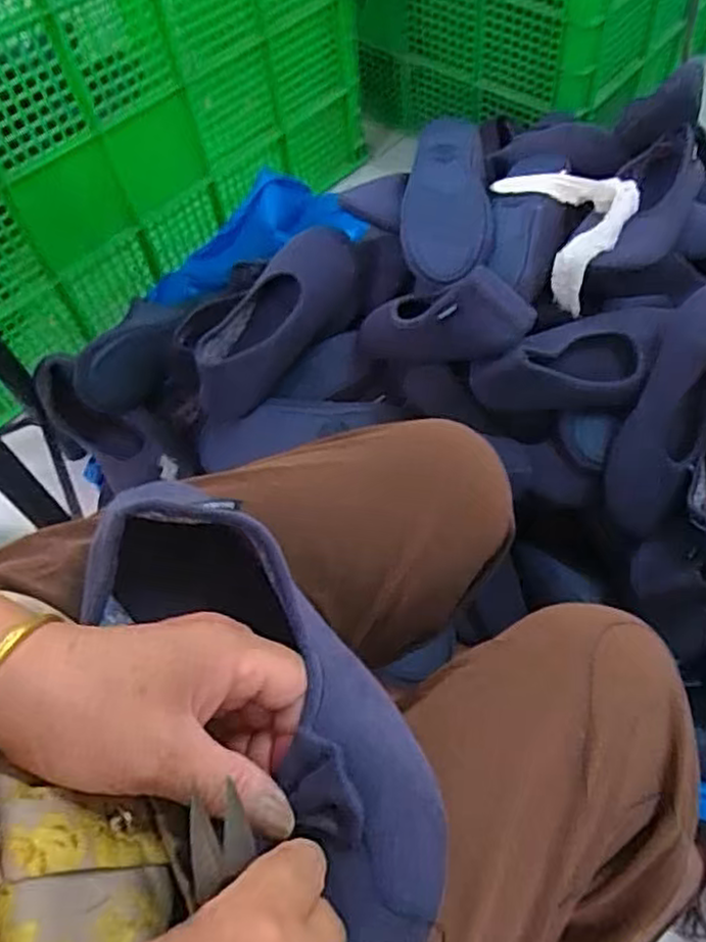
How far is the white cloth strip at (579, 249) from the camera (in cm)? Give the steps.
Opposite edges: (490, 191), (640, 191)
Physical size parallel to the image plane ≈ 16.5 cm
Apparent size = 640 − 490 = 150 px
Focal length ≈ 710 px
Depth = focal length × physical size / apparent size = 710 × 16.5 / 150 = 78.1 cm
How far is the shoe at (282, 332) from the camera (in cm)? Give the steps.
Opposite edges: (198, 396), (359, 247)
Physical size parallel to the image plane ≈ 25.1 cm
Apparent size = √((359 − 198)² + (396 − 247)²) = 219 px
Depth = focal length × physical size / apparent size = 710 × 25.1 / 219 = 81.4 cm
